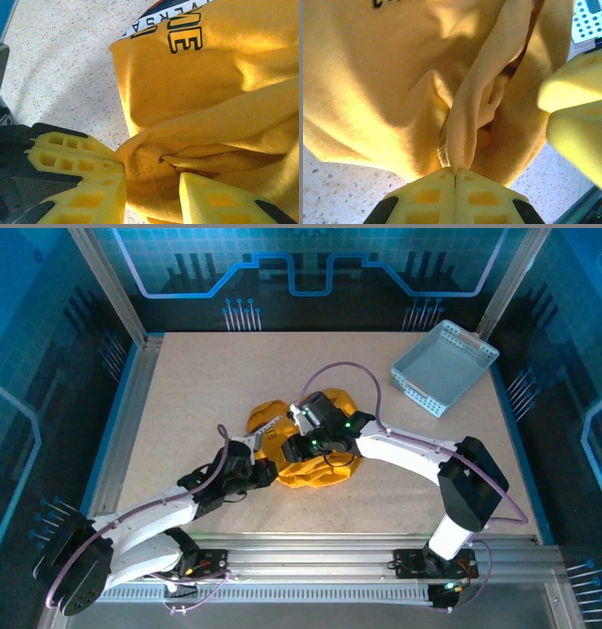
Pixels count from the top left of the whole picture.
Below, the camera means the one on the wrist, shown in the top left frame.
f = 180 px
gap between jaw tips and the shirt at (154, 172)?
approx. 4.5cm

